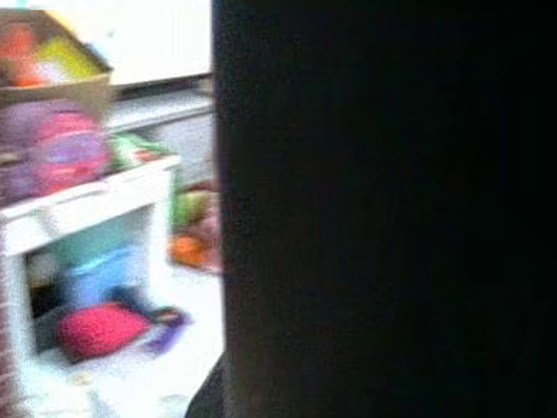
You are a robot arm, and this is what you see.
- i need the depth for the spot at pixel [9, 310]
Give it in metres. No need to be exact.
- It's about 1.01 metres away.
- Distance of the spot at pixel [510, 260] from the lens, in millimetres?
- Approximately 54 millimetres.
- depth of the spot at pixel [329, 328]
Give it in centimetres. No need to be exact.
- Around 6 centimetres.
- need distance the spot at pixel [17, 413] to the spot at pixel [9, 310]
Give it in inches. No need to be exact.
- Looks like 9 inches.
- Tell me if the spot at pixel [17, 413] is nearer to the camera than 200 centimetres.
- yes
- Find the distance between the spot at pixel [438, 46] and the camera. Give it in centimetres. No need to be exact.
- The depth is 5 centimetres.
